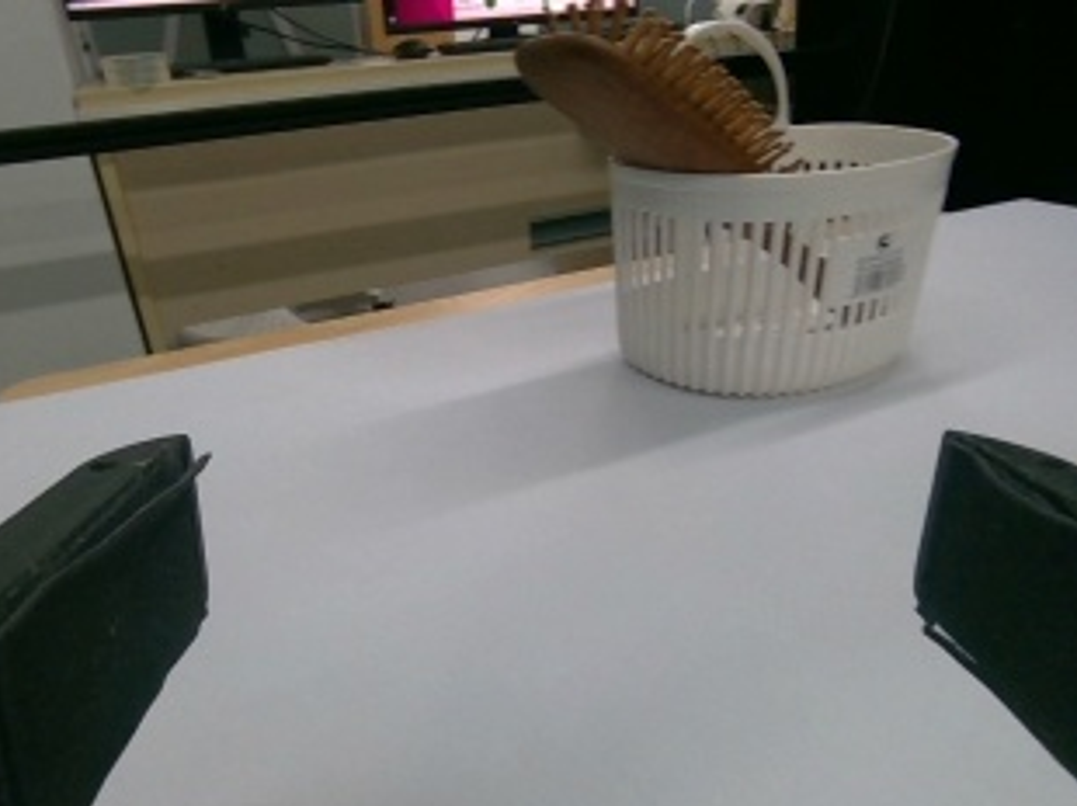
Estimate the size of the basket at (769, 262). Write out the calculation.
True span: about 13.5 cm
Edges: (616, 260), (925, 260)
Span in the image = 925 - 616 = 309 px
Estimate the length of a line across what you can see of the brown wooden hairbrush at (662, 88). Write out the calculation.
True span: about 4.9 cm
Edges: (613, 151), (692, 50)
Span in the image = sqrt((692 - 613)^2 + (151 - 50)^2) = 128 px
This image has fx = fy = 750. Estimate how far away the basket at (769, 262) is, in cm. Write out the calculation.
Depth = focal length * true span / span in the image = 750 * 13.5 / 309 = 32.8 cm
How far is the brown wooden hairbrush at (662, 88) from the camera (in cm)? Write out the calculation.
Depth = focal length * true span / span in the image = 750 * 4.9 / 128 = 28.7 cm
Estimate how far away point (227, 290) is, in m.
1.437
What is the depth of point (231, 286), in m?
1.439
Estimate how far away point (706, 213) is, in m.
0.306
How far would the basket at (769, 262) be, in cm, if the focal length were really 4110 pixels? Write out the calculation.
Depth = focal length * true span / span in the image = 4110 * 13.5 / 309 = 179.6 cm
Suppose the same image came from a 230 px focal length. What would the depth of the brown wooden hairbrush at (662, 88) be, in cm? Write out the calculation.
Depth = focal length * true span / span in the image = 230 * 4.9 / 128 = 8.8 cm
